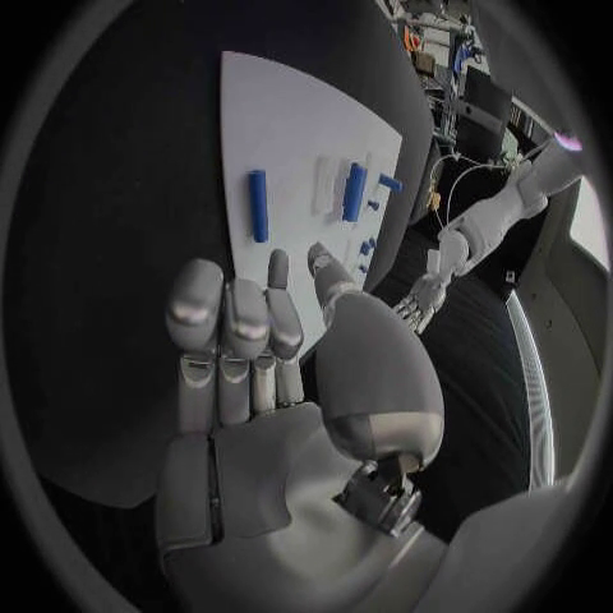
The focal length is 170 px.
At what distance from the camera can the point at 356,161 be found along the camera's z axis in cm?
21.4

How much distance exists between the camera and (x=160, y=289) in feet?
0.37

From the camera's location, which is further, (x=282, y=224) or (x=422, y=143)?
(x=422, y=143)

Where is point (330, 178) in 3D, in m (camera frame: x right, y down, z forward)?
(0.035, -0.129, 0.194)

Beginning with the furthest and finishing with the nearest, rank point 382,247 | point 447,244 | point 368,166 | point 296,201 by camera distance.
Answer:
point 382,247
point 447,244
point 368,166
point 296,201

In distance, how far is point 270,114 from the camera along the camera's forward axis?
10.9 centimetres

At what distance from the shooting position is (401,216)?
0.53 metres

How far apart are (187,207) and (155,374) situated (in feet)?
0.47

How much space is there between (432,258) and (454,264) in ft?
0.19

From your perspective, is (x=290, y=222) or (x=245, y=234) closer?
(x=245, y=234)

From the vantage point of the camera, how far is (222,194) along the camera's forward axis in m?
0.12

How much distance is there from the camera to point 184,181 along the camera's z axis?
0.309 feet

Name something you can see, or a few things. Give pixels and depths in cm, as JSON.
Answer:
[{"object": "rod", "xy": [257, 203], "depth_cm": 12.8}]

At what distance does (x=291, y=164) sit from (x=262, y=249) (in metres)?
0.08

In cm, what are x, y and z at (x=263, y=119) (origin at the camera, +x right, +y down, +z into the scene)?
(-3.2, -12.3, 10.8)

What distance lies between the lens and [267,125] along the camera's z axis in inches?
4.45

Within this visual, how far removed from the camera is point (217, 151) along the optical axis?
10.1 cm

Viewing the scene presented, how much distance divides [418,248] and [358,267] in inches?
84.59
